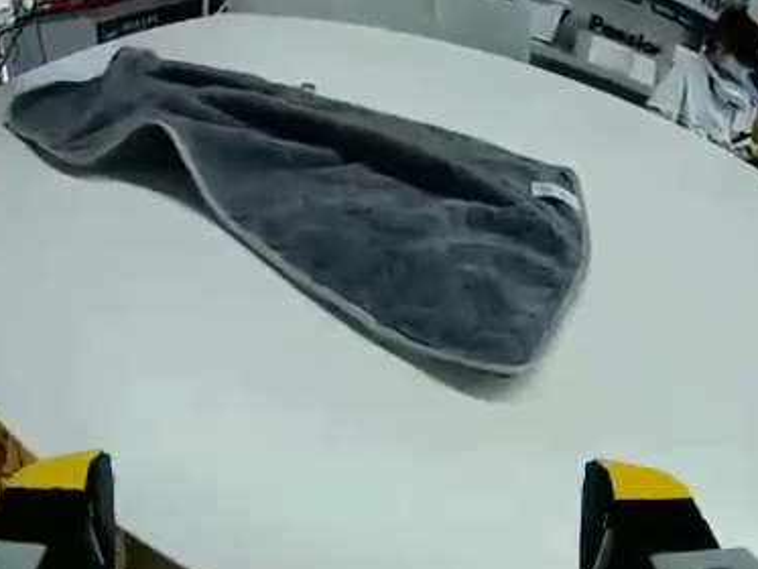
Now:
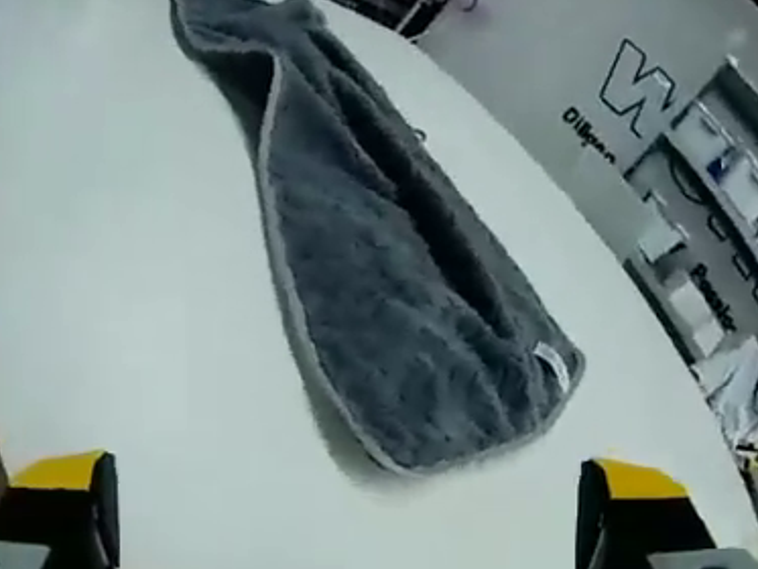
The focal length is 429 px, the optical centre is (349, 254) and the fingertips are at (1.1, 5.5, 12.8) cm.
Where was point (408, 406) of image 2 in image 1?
[487, 314]
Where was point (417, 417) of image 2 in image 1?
[499, 317]
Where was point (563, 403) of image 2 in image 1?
[584, 217]
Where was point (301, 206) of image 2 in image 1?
[284, 227]
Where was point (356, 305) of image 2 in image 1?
[392, 273]
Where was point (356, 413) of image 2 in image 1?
[461, 352]
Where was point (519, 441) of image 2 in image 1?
[579, 275]
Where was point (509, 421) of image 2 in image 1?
[560, 266]
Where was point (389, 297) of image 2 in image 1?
[406, 245]
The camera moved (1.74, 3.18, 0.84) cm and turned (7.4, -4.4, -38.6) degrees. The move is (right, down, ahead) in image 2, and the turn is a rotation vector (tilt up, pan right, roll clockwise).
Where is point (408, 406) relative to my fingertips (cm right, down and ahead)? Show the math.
Match in image 1: (487, 314)
Lens distortion: small
Without the rotation = (487, 314) rotated by (-7.4, 4.4, 38.6) degrees = (437, 460)
Shift in y = 460 - 406 = 54 px
Pixels from centre = 460 - 254 = 206 px
Depth = (focal length * move down - pixels from centre * move ahead) / shift = (429 * 3.18 - 206 * 0.84) / 54 = (1364.22 - 173.04) / 54 = 1191.18 / 54 = 22.1 cm
Right of the camera ≈ 3.2 cm
Down from the camera ≈ 8.2 cm
Offset = (right, down, depth) - fingertips = (3.2, 8.2, 22.1) - (1.1, 5.5, 12.8) = (2.1, 2.7, 9.3) cm
Between the fingers? no
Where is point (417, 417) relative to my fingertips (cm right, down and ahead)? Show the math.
Match in image 1: (499, 317)
Lens distortion: small
Without the rotation = (499, 317) rotated by (-7.4, 4.4, 38.6) degrees = (445, 471)
Shift in y = 471 - 417 = 54 px
Pixels from centre = 471 - 254 = 217 px
Depth = (focal length * move down - pixels from centre * move ahead) / shift = (429 * 3.18 - 217 * 0.84) / 54 = (1364.22 - 182.28) / 54 = 1181.94 / 54 = 21.9 cm
Right of the camera ≈ 3.7 cm
Down from the camera ≈ 8.8 cm
Offset = (right, down, depth) - fingertips = (3.7, 8.8, 21.9) - (1.1, 5.5, 12.8) = (2.6, 3.3, 9.1) cm
Between the fingers? no
